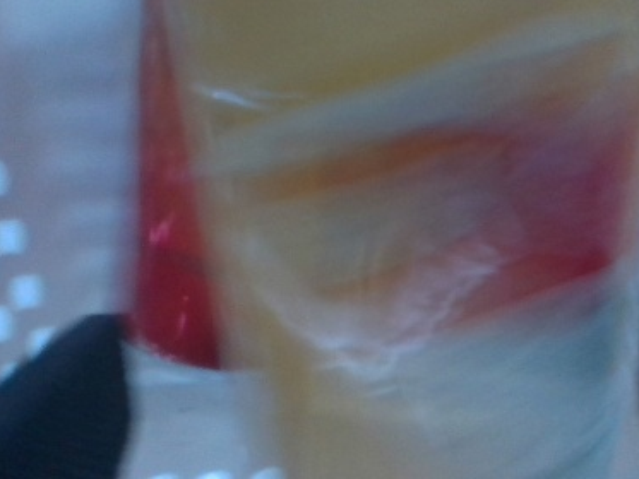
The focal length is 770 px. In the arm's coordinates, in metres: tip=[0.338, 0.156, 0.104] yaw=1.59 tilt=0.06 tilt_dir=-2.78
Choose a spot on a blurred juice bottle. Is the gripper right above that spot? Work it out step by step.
Blurred juice bottle: pixel (403, 156)
Where the gripper would land: (376, 147)
Offset right in the picture ≈ 0.008 m
Offset up in the picture ≈ -0.003 m
Picture right, in the arm's axes = (cos(yaw), sin(yaw)) = (cos(1.59), sin(1.59)) = (-0.019, 1.000)
Picture up, in the arm's axes = (-sin(yaw), cos(yaw)) = (-1.000, -0.019)
Move = offset right × picture right + offset up × picture up = 0.008 × (-0.019, 1.000) + (-0.003) × (-1.000, -0.019) = (0.003, 0.008) m
New position = tip + move = (0.338, 0.156) + (0.003, 0.008) = (0.341, 0.164) m
Length of the move = √(0.003² + 0.008²) = 0.009 m
Lined up (within 0.02 m)? 0.009 < 0.02, so yes
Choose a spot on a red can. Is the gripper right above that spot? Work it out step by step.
Red can: pixel (175, 240)
Where the gripper would land: (376, 147)
Offset right in the picture ≈ -0.058 m
Offset up in the picture ≈ -0.023 m
Picture right, in the arm's axes = (cos(yaw), sin(yaw)) = (cos(1.59), sin(1.59)) = (-0.019, 1.000)
Picture up, in the arm's axes = (-sin(yaw), cos(yaw)) = (-1.000, -0.019)
Move = offset right × picture right + offset up × picture up = -0.058 × (-0.019, 1.000) + (-0.023) × (-1.000, -0.019) = (0.024, -0.058) m
New position = tip + move = (0.338, 0.156) + (0.024, -0.058) = (0.362, 0.098) m
Length of the move = √(0.024² + (-0.058)²) = 0.063 m
Lined up (within 0.02 m)? 0.063 ≥ 0.02, so no
